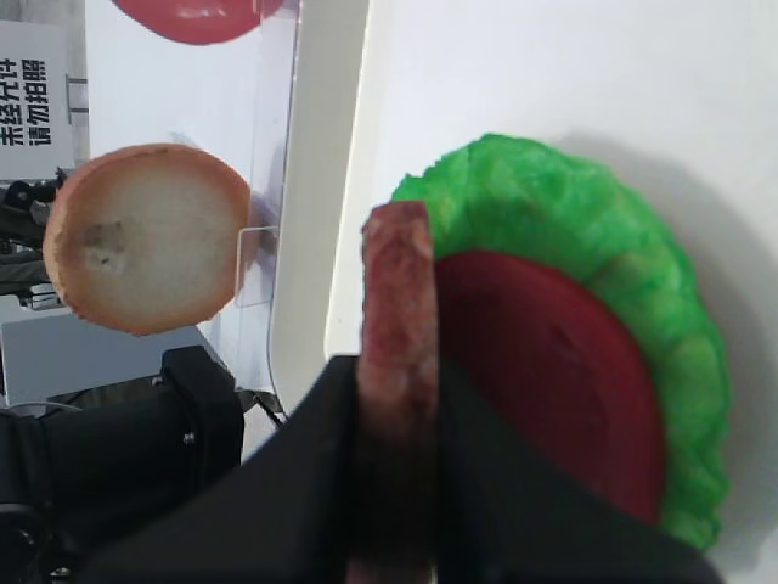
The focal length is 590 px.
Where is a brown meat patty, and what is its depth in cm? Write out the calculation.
Pixel: (399, 303)
Opposite edges: (356, 391), (437, 395)
Apparent size = sqrt((437 - 356)^2 + (395 - 391)^2) = 81 px
Physical size ≈ 1.4 cm
Depth = focal length * physical size / apparent size = 590 * 1.4 / 81 = 10.2 cm
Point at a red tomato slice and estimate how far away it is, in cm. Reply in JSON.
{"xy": [546, 365], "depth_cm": 13.7}
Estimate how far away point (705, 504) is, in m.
0.116
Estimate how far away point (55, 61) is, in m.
2.626
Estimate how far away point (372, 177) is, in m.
0.238
